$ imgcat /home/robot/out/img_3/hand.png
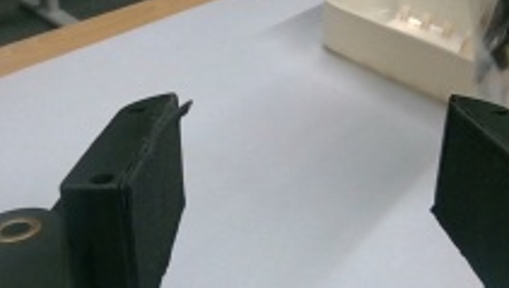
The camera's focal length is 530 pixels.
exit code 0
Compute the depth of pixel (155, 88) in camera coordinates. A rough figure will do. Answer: Maybe 424 mm.
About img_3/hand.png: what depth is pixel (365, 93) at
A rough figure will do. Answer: Roughly 451 mm from the viewpoint.
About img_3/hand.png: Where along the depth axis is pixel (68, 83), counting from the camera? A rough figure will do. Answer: Somewhere near 415 mm.
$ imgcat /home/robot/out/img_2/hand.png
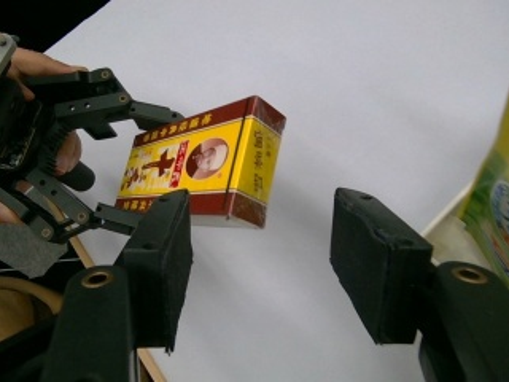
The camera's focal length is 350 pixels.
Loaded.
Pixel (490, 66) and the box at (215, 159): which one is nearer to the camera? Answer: Going with the box at (215, 159).
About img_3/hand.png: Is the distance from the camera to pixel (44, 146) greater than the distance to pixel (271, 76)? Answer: No
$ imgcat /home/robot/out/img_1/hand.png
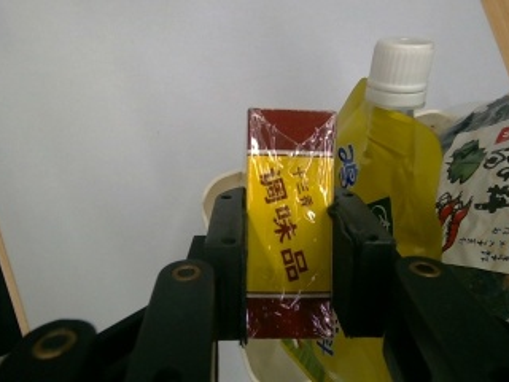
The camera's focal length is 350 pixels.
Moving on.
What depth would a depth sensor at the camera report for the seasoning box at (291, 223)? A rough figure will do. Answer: Roughly 95 mm from the viewpoint.
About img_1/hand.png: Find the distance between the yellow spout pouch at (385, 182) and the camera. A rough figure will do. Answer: I'd estimate 134 mm.
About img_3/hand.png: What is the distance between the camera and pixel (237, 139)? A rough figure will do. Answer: Estimated at 381 mm.
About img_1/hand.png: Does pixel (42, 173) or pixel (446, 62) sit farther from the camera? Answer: Farther: pixel (446, 62)
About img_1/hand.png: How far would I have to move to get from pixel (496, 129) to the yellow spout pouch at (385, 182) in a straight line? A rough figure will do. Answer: Roughly 139 mm.
